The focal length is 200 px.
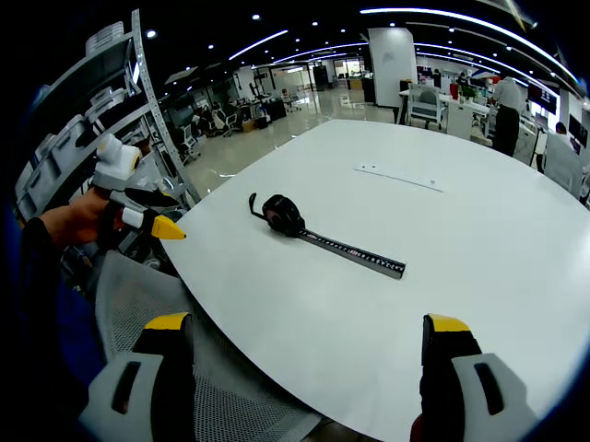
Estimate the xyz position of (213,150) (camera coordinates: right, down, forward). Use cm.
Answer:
(-229.8, -194.7, 439.3)

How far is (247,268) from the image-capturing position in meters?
0.394

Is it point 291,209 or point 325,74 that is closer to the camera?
point 291,209

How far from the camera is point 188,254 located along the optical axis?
463 mm

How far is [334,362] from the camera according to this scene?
0.757 ft

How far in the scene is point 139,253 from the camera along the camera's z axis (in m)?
1.105

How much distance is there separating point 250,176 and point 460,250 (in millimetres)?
706

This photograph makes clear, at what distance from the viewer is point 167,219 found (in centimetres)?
23.0

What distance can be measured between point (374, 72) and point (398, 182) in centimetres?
546.2

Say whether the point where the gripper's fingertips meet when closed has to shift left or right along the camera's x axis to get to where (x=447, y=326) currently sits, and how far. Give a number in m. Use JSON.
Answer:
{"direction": "right", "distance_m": 0.070}

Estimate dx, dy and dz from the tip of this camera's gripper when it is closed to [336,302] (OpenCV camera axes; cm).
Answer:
(5.0, 6.4, 17.7)

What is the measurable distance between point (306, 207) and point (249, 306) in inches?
11.04

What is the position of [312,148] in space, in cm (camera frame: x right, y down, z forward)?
(3.9, -33.2, 79.2)

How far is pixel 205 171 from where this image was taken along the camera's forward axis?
11.156 ft

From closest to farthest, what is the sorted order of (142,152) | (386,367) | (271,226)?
(386,367), (271,226), (142,152)

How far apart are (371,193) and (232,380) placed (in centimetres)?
51.5

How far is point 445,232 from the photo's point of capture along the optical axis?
0.346m

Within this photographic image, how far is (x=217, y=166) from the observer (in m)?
3.417

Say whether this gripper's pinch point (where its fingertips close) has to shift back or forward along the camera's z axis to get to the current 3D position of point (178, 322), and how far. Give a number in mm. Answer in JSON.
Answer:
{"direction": "back", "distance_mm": 47}

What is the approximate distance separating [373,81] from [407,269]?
227.34 inches

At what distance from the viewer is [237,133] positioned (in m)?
5.000

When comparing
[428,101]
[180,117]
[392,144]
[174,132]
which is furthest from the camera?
[180,117]

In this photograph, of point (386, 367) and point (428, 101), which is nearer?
point (386, 367)

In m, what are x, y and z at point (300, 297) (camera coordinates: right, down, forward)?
(-0.003, 0.123, 0.322)

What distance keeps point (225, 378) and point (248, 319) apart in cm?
11.8

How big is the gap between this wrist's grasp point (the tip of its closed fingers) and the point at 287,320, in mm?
196

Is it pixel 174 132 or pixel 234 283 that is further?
pixel 174 132
